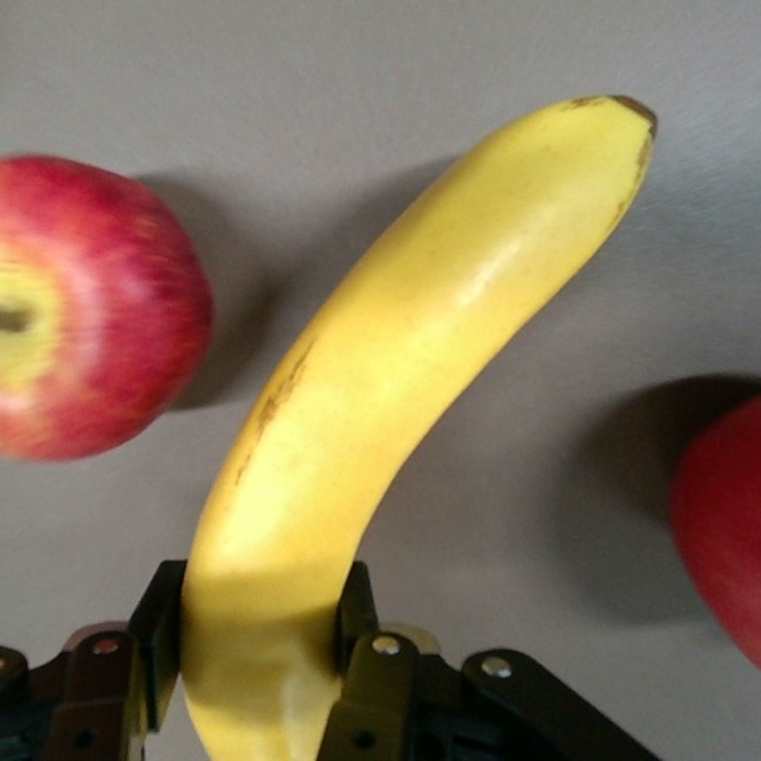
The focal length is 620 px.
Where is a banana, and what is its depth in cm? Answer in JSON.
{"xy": [499, 233], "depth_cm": 12.5}
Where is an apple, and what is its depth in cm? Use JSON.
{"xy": [40, 295], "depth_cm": 12.6}
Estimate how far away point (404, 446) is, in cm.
13.3
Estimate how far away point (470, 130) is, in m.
0.172
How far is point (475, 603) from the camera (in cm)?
20.1
